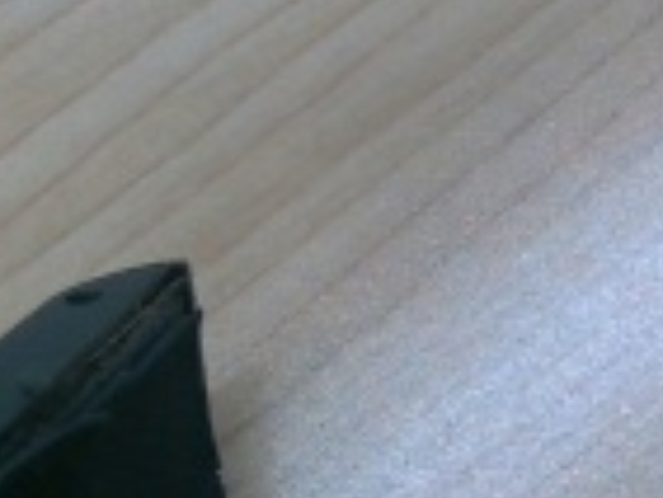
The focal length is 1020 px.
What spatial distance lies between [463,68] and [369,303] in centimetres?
3.3

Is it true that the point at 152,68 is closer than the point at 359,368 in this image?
No

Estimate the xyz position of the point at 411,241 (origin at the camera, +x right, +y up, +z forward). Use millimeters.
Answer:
(9, 1, 113)

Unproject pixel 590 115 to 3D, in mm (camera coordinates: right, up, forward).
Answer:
(30, 16, 118)

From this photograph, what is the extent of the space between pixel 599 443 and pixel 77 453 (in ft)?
0.165

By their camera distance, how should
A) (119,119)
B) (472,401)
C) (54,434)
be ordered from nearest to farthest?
(54,434), (472,401), (119,119)

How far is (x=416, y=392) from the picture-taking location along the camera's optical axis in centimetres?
10.5

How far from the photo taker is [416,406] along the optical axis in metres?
0.104

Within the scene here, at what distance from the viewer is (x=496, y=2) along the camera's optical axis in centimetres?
12.8

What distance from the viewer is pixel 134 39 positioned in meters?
0.134

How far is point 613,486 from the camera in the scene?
0.314 feet

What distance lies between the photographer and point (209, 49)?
0.431 ft

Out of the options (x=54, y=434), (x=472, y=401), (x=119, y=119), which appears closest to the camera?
(x=54, y=434)

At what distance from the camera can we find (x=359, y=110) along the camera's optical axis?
12.3 cm

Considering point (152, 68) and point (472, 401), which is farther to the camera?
point (152, 68)

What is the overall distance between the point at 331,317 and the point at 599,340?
0.028 meters

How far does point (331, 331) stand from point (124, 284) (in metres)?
0.028

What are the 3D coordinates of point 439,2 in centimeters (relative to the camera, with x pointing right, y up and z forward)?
(1.4, 3.1, 13.0)

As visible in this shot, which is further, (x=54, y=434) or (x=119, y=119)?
(x=119, y=119)

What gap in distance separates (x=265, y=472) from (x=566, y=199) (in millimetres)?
44

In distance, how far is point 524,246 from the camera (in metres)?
0.111

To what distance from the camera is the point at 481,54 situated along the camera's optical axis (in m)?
0.125

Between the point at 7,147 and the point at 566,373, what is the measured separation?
6.9 cm
